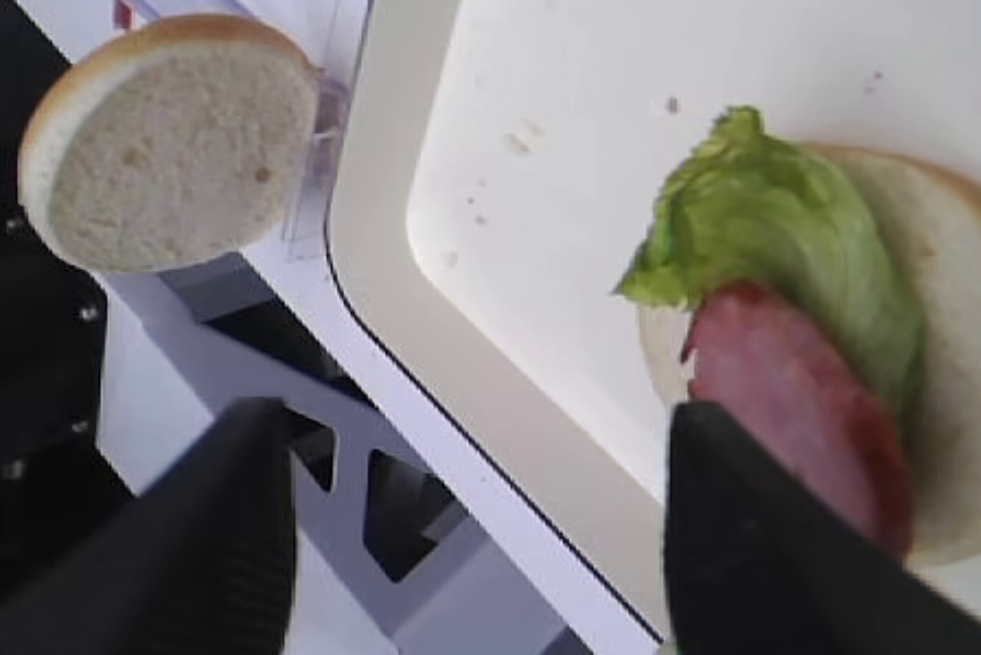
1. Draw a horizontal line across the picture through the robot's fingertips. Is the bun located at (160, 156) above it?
yes
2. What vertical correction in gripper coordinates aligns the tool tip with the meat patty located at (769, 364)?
down by 30 mm
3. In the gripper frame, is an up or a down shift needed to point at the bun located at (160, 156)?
down
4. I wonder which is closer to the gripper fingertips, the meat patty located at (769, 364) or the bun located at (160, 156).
the meat patty
